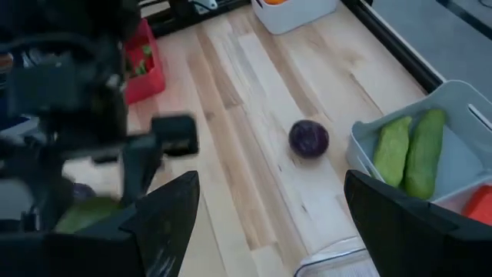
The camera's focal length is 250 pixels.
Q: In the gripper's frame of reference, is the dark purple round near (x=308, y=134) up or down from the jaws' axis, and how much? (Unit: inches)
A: Down 2.9 inches
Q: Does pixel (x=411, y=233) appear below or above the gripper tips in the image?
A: Below
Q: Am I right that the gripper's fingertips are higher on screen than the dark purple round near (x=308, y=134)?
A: No
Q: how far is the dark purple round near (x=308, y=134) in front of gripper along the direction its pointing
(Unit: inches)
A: About 10.8 inches
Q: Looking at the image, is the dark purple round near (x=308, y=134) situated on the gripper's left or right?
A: Right
